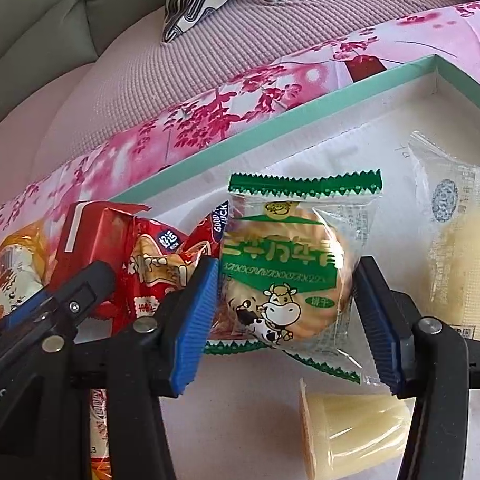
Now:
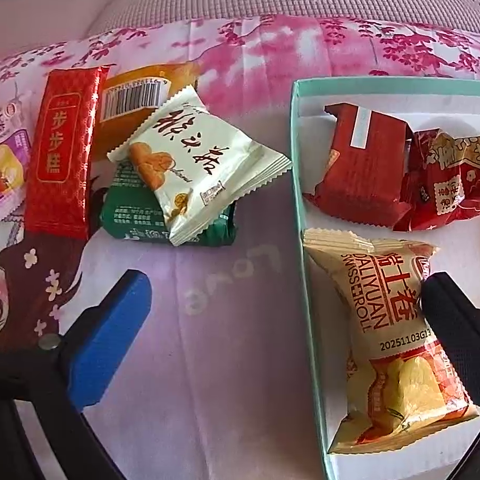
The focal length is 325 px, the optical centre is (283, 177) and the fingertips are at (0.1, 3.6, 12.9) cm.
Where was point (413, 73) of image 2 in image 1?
[196, 152]
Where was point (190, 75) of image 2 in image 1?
[36, 232]
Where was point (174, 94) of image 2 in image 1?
[18, 256]
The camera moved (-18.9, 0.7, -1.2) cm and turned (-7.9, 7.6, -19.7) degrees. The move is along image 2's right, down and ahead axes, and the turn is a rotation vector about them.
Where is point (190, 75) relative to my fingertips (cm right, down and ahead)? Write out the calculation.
In image 1: (36, 232)
Lens distortion: too large to triangulate
Estimated depth ≈ 21.1 cm
Right of the camera ≈ -6.4 cm
Down from the camera ≈ -7.1 cm
Offset = (right, down, depth) - fingertips = (-6.4, -7.1, 21.1) - (0.1, 3.6, 12.9) = (-6.5, -10.7, 8.2) cm
Would the fingertips close on that exact spot? no
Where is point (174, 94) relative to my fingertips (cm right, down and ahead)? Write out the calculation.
In image 1: (18, 256)
Lens distortion: too large to triangulate
Estimated depth ≈ 19.1 cm
Right of the camera ≈ -6.8 cm
Down from the camera ≈ -5.2 cm
Offset = (right, down, depth) - fingertips = (-6.8, -5.2, 19.1) - (0.1, 3.6, 12.9) = (-6.9, -8.8, 6.2) cm
Would the fingertips close on that exact spot? no
